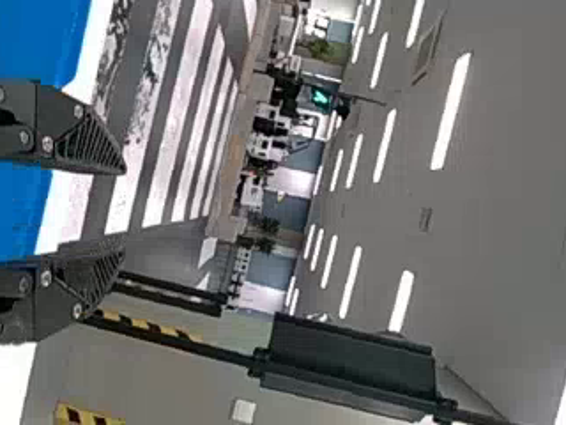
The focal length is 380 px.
Between the spot at (197,112) and the spot at (329,71), the one that comes first in depth is the spot at (197,112).
The z-distance from the camera to the spot at (441,222) is 3.8m.
distance from the spot at (329,71) to the spot at (441,222) is roughly 8.6m
For the spot at (411,296) versus the spot at (499,50), closer to the camera is the spot at (499,50).
From where the picture was taken, the spot at (524,128) is about 2.9m away.
From the viewpoint of this photo, the spot at (425,71) is 5.3m away.
